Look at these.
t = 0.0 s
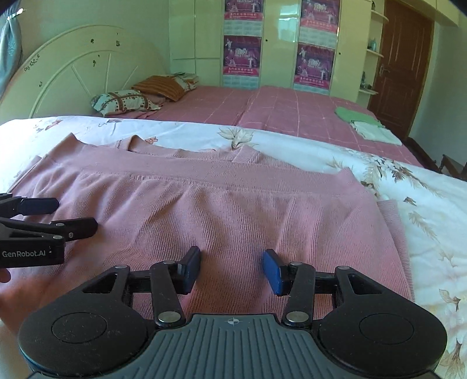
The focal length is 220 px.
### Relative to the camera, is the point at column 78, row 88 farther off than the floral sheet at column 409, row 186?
Yes.

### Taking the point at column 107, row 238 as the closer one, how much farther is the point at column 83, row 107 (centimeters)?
About 85.3 cm.

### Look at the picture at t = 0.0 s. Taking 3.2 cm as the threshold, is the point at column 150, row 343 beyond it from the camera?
Yes.

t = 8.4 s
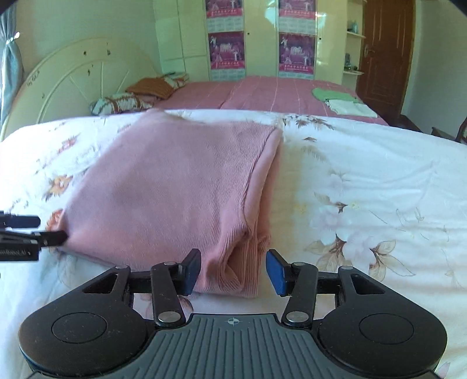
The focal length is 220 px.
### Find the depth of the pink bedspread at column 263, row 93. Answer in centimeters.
About 125.5 cm.

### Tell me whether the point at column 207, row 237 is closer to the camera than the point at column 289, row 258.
Yes.

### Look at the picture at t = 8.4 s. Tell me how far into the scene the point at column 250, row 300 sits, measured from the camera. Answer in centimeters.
About 15.0 cm.

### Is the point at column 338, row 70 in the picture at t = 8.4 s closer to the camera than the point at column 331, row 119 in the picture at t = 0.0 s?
No.

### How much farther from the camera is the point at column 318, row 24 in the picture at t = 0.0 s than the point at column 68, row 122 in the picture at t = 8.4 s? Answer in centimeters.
96.7 cm.

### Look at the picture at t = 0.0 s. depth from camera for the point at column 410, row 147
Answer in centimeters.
About 221.9 cm.

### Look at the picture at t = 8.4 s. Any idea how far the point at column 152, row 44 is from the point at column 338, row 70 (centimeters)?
About 202.6 cm.

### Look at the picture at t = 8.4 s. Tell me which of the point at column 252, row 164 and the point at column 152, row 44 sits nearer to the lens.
The point at column 252, row 164.

